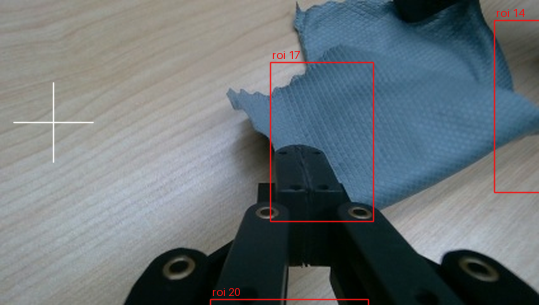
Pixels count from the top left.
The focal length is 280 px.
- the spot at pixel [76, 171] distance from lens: 13.3 cm.
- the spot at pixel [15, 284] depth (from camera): 11.1 cm.
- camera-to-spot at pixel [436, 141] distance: 12.5 cm.
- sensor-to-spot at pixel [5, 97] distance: 14.7 cm.
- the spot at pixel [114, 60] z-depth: 16.4 cm.
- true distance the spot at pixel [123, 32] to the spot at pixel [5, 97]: 7.3 cm.
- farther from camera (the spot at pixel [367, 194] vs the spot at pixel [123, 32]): The spot at pixel [123, 32].
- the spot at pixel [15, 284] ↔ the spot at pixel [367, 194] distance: 14.8 cm.
